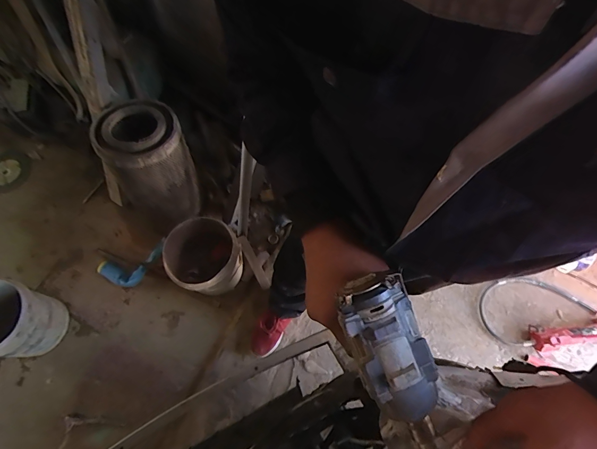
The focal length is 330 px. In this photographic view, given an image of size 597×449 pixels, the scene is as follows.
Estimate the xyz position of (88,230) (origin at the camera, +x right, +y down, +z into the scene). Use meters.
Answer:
(-0.995, 0.026, 1.574)

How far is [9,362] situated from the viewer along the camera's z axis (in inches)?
51.95

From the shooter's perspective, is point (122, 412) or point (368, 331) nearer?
point (368, 331)

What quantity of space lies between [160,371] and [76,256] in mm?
667

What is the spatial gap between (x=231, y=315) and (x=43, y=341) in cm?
71.5

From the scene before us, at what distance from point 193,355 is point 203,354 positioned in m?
0.037

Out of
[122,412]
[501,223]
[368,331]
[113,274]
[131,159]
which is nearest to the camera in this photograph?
[501,223]

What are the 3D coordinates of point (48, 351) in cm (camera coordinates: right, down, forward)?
(-100.1, 50.7, 133.0)

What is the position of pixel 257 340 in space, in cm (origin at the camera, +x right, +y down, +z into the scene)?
(-15.4, 43.2, 124.1)

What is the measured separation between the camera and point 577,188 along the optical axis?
0.660 feet

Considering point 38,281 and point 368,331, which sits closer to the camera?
point 368,331

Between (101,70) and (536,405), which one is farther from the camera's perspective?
(101,70)

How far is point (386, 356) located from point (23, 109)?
6.698 ft

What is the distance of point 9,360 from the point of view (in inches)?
51.87

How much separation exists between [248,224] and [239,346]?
493mm

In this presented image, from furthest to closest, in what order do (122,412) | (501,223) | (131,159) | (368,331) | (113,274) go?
(113,274) > (122,412) > (131,159) > (368,331) > (501,223)

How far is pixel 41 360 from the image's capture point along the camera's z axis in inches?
52.31

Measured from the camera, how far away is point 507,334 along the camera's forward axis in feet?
4.229

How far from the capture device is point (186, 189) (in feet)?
4.382

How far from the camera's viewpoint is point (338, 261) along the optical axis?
330 mm

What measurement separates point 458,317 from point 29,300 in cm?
153.5

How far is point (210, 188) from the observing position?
1.507 meters

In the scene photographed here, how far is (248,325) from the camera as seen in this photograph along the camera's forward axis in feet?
4.301
